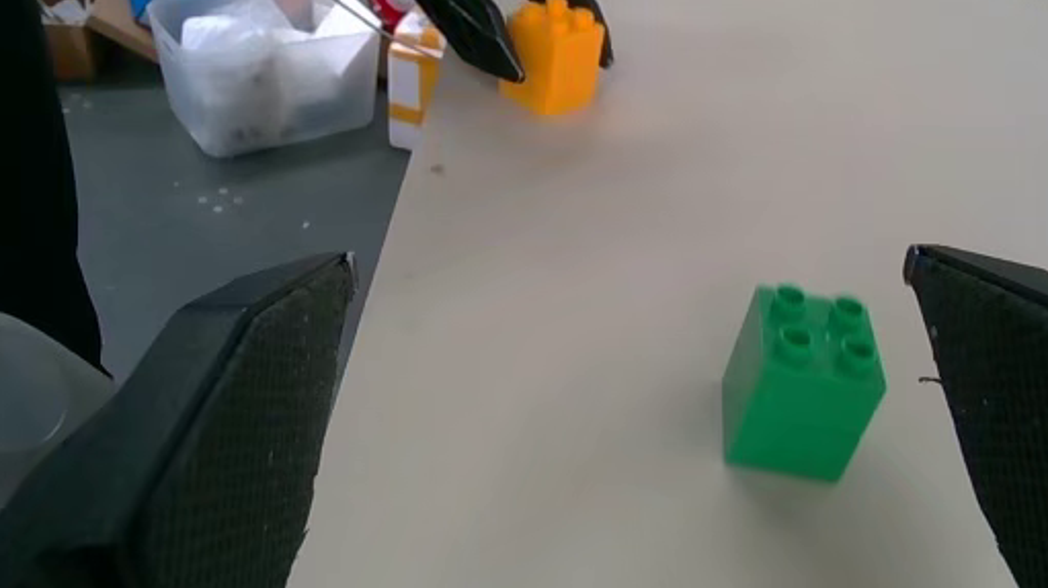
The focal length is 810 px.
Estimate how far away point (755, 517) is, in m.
0.203
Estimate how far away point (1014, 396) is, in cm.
8.0
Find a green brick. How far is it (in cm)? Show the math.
Location: (804, 375)
Opposite edges: (788, 471), (820, 298)
Span in pixels = √((820 − 788)² + (471 − 298)²) = 176 px
Actual span ≈ 4.6 cm
Depth = focal length × actual span ÷ span in pixels = 810 × 4.6 ÷ 176 = 21.2 cm
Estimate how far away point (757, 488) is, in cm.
21.0
